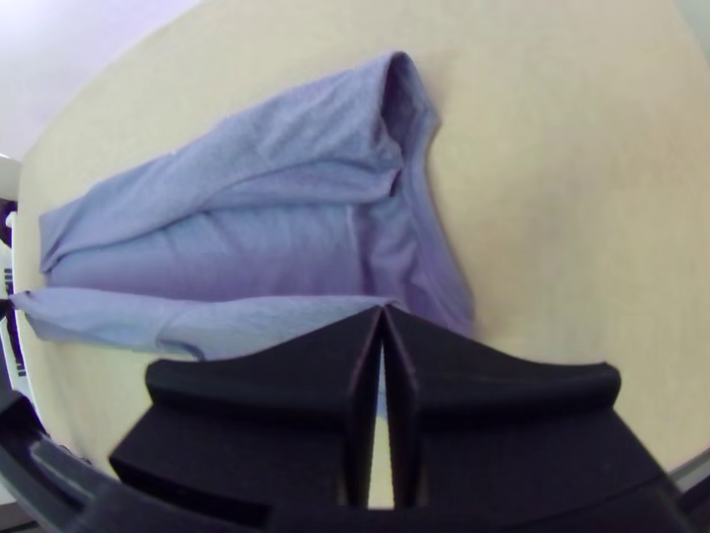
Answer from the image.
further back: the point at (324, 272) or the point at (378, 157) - the point at (324, 272)
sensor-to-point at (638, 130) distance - 0.174 m
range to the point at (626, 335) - 0.183 m
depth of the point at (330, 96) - 0.205 m
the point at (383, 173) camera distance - 0.224 m
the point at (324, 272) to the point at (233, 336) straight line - 0.083 m
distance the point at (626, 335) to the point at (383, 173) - 0.215 m
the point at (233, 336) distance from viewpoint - 0.196 m
